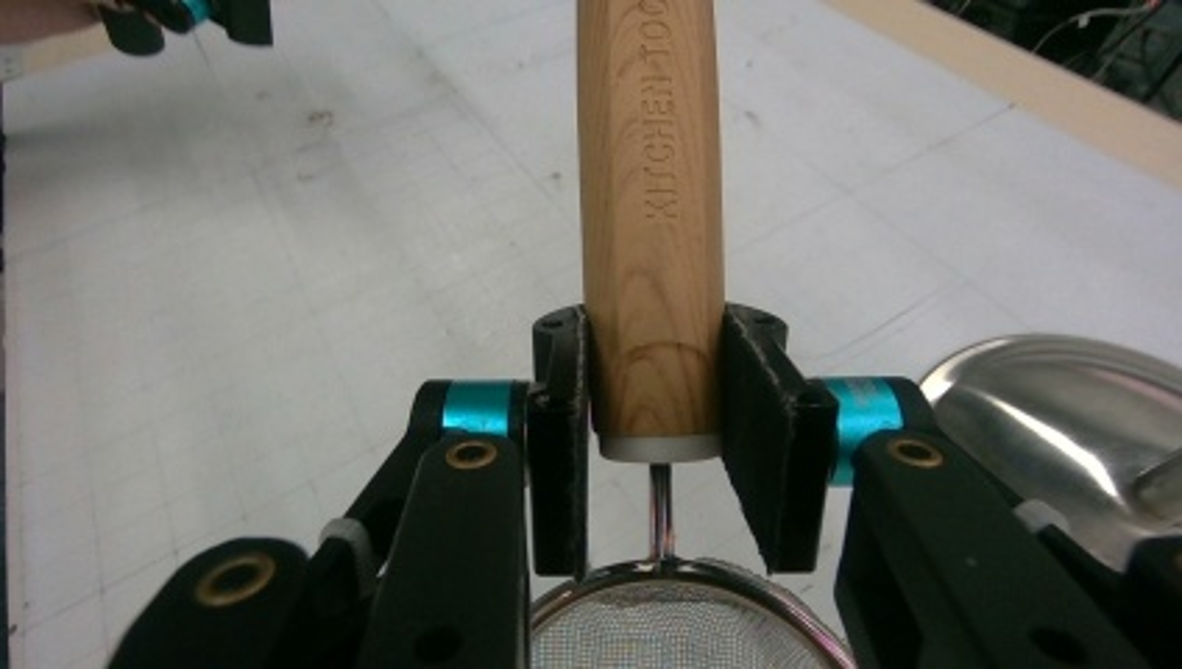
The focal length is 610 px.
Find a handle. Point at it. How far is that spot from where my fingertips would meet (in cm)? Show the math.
Where the fingertips would meet: at (637, 380), depth ~ 11.2 cm
Handle: at (645, 37), depth ~ 9.8 cm
Forward = object depth - fingertip depth = 9.8 - 11.2 = -1.4 cm
Right of the fingertips ~ 0.0 cm
Down from the fingertips ~ -5.7 cm
Straight-line distance = sqrt(forward**2 + right**2 + down**2) = sqrt((-1.4)**2 + 0.0**2 + (-5.7)**2) = 5.9 cm
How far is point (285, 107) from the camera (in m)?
0.369
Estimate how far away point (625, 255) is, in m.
0.100
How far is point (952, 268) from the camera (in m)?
0.267
